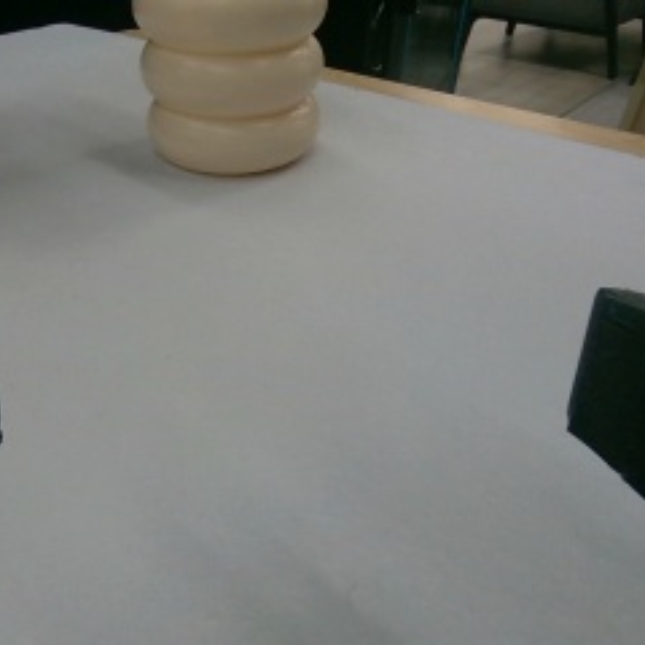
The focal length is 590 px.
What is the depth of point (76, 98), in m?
0.450
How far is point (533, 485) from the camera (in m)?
0.164
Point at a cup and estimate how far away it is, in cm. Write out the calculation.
Pixel: (229, 81)
Opposite edges: (146, 88), (315, 88)
Size in the image = 315 - 146 = 169 px
Real size: about 9.2 cm
Distance = focal length * real size / size in the image = 590 * 9.2 / 169 = 32.1 cm
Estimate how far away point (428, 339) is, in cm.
21.6
